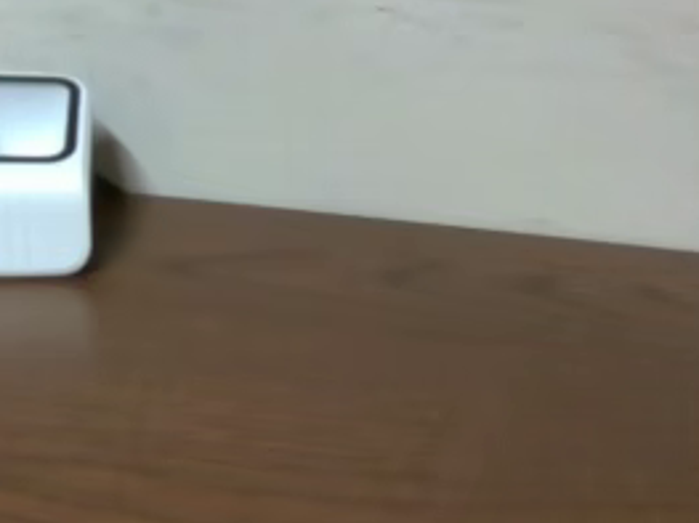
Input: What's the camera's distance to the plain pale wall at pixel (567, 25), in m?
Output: 0.544 meters.
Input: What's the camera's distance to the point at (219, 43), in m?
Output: 0.564 meters.
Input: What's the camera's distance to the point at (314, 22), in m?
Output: 0.554 meters.
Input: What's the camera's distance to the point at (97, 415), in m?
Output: 0.392 meters.
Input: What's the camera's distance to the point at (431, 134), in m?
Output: 0.583 meters.
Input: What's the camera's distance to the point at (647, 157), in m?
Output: 0.581 meters.
